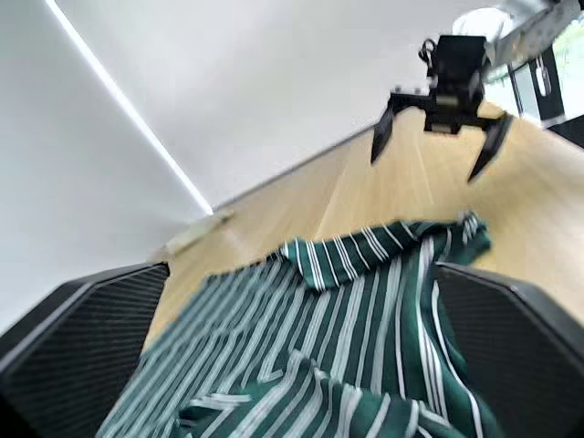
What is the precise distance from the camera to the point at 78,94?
0.812 meters

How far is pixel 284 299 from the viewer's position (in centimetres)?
32.1

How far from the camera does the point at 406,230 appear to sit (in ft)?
0.948

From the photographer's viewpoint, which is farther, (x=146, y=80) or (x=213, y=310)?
(x=146, y=80)

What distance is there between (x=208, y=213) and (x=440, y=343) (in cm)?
102.3

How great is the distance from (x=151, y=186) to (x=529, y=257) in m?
0.998

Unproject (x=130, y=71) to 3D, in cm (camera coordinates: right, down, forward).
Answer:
(-52.5, -52.0, 87.6)

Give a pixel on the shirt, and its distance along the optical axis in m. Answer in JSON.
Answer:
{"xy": [348, 300], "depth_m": 0.271}

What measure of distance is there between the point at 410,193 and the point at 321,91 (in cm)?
58.7

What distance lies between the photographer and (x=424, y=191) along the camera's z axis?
14.54 inches

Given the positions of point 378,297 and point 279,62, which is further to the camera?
point 279,62

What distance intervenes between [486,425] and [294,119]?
35.22 inches

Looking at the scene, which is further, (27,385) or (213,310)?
(213,310)

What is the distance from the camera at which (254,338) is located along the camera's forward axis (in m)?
0.288

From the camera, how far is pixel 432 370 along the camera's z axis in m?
0.167

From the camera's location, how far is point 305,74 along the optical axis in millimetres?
810

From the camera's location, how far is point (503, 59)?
0.288 m

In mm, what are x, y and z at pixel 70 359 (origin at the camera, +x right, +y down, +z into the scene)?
(-44, 24, 54)
